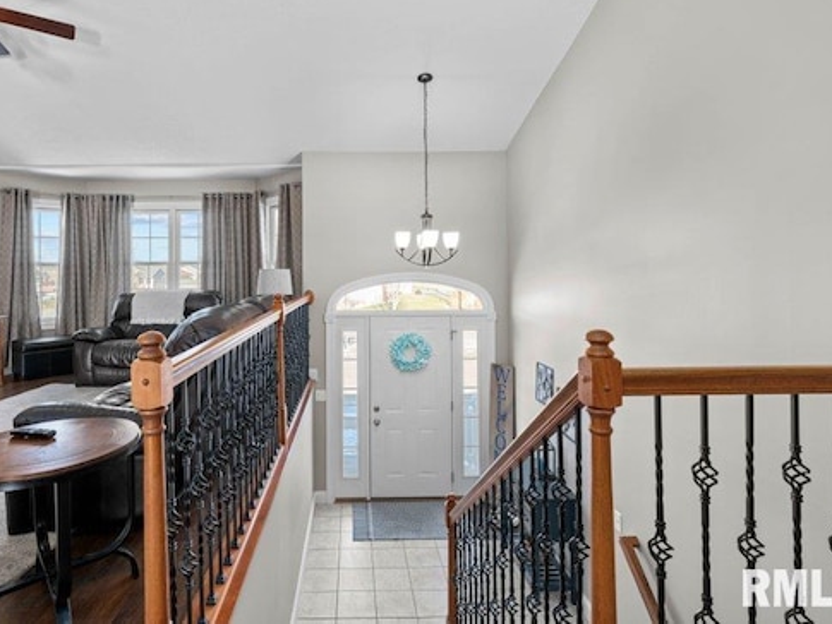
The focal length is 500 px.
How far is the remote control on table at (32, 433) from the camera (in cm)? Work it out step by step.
Opposite edges: (9, 431), (55, 434)
Physical size ≈ 20.6 cm
Size in pixels = √((55 − 9)² + (434 − 431)²) = 46 px
Depth = focal length × physical size / size in pixels = 500 × 20.6 / 46 = 223.9 cm
